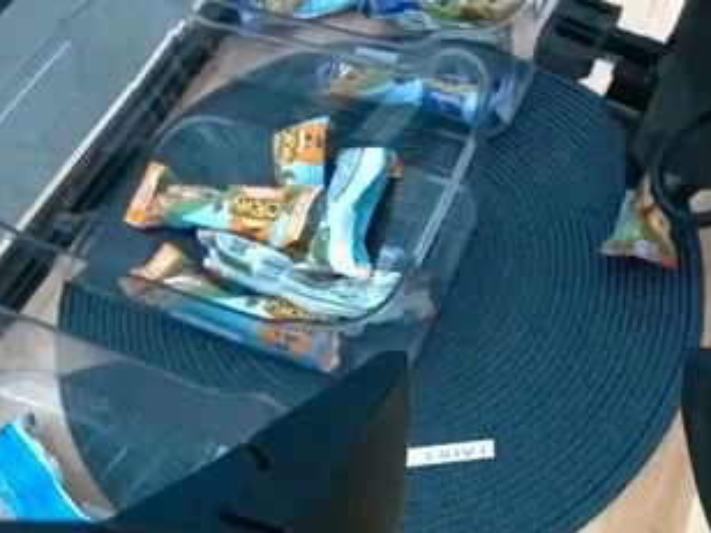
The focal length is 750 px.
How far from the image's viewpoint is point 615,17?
37.5 cm

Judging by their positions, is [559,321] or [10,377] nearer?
[559,321]

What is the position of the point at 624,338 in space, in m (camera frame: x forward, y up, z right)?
(0.400, -0.040, 0.150)

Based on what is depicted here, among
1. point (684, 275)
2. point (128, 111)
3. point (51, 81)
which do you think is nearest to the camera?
point (684, 275)

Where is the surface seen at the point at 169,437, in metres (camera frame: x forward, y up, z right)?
(0.425, -0.092, -0.097)

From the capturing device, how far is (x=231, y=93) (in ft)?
1.80

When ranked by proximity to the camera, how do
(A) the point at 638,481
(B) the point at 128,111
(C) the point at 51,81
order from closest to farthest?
1. (A) the point at 638,481
2. (C) the point at 51,81
3. (B) the point at 128,111

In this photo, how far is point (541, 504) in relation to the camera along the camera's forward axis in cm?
36.5

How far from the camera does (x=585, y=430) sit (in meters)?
0.38

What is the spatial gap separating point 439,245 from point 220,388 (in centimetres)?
14.5

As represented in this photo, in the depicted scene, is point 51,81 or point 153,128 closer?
point 51,81

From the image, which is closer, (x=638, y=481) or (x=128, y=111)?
(x=638, y=481)

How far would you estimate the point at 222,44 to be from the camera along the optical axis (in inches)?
22.71

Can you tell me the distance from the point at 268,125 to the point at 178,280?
0.448 ft

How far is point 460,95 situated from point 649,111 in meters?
0.17

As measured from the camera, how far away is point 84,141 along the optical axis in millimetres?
515

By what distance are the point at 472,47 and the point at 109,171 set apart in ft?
0.84

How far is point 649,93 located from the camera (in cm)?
36.3

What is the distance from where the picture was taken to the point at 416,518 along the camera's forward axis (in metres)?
0.38

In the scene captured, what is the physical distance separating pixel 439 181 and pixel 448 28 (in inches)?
5.04

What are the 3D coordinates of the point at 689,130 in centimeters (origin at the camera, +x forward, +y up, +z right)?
(29.8, 5.8, 14.1)

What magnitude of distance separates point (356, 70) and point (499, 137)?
11.1 centimetres

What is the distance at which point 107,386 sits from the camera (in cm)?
44.8
